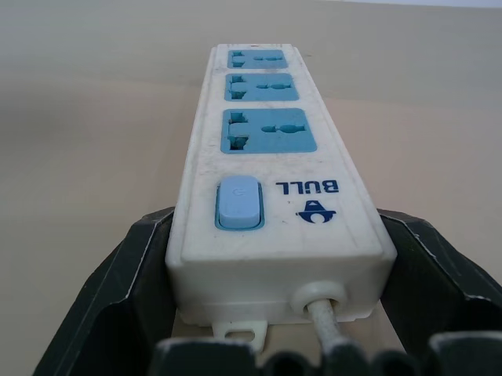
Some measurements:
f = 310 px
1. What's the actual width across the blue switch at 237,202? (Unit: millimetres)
12 millimetres
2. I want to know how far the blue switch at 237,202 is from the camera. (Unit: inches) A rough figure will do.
3 inches
